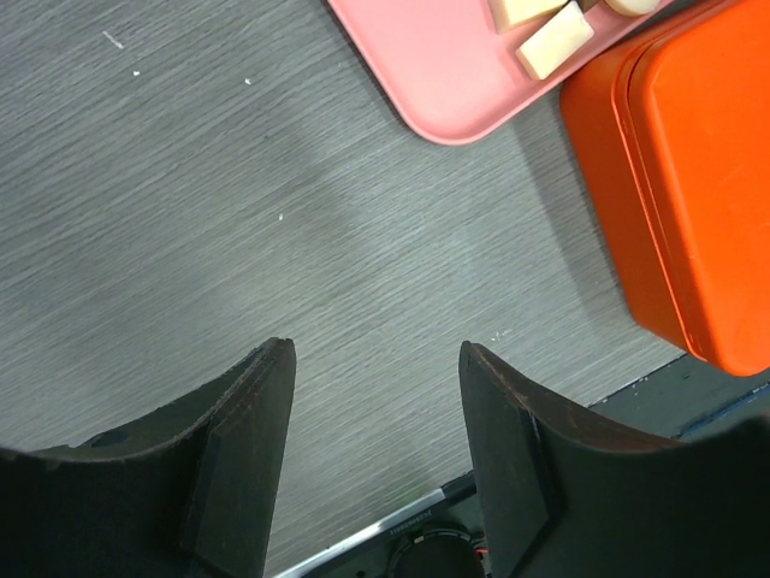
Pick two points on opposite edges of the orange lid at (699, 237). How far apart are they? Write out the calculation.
True span: about 16.7 cm
Endpoints: (699, 23), (699, 354)
Span in pixels = 354 - 23 = 331 px
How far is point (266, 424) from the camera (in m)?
0.112
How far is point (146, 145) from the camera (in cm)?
24.9
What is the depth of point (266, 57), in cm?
24.5
